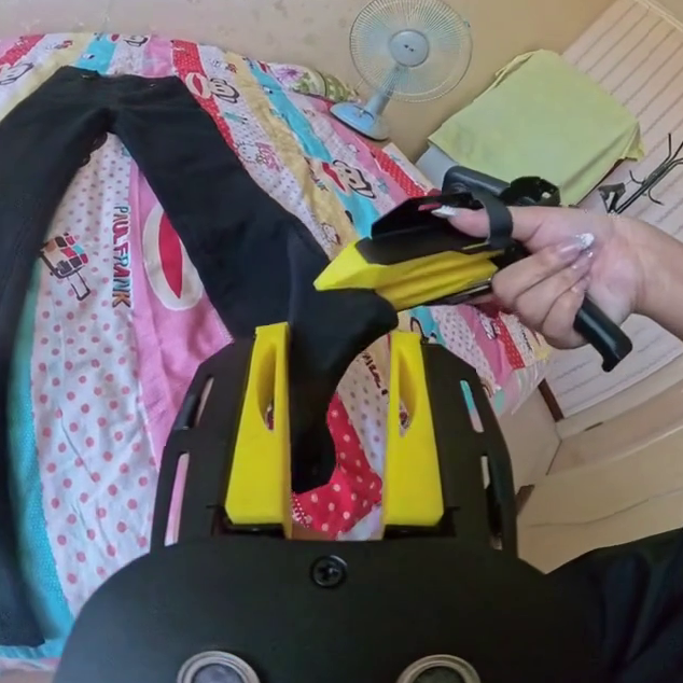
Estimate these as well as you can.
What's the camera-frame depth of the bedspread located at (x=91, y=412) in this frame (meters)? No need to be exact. Seen from the camera, the bedspread located at (x=91, y=412) lies at a depth of 0.22 meters.
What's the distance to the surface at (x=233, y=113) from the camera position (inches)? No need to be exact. In this image, the depth of the surface at (x=233, y=113) is roughly 26 inches.
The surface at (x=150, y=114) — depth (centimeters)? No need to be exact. From where the picture was taken, the surface at (x=150, y=114) is about 45 centimeters away.
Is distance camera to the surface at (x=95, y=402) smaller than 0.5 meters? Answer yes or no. yes
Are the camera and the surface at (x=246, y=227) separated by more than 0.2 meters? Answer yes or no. yes
